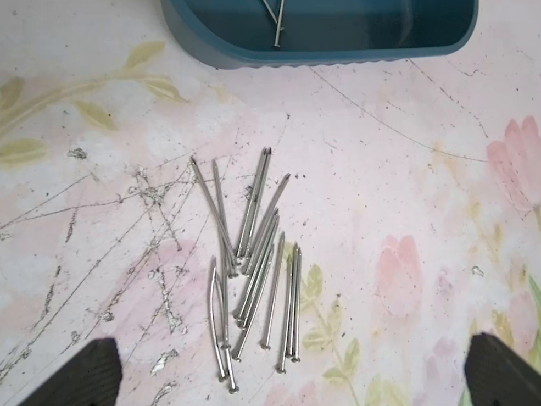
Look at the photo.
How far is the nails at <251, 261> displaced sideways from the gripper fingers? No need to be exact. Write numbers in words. left: three centimetres
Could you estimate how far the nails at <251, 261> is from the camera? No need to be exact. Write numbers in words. twenty-six centimetres
